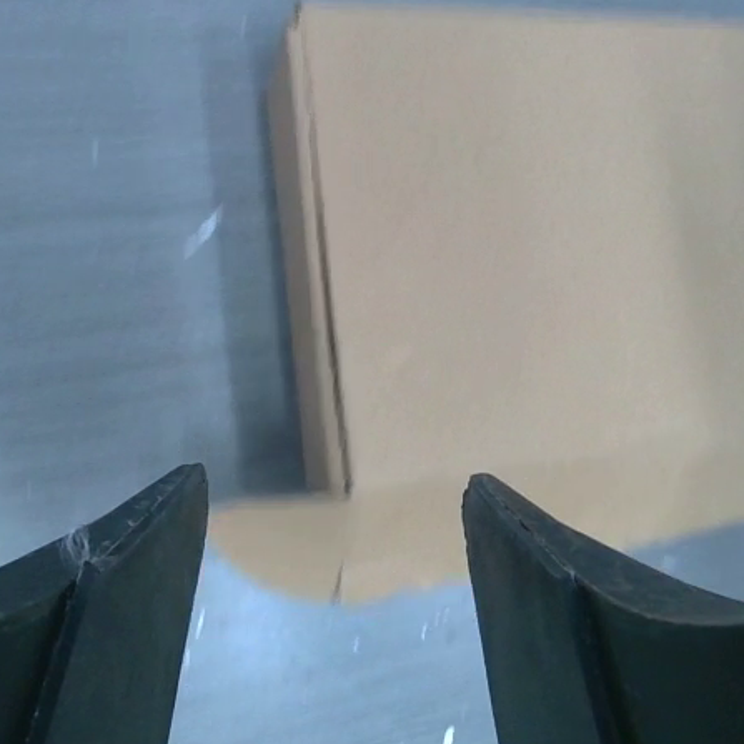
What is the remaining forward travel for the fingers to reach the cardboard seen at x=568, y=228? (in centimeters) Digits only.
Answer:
13.7
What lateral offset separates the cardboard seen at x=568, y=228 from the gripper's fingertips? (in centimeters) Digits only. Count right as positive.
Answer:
9.4
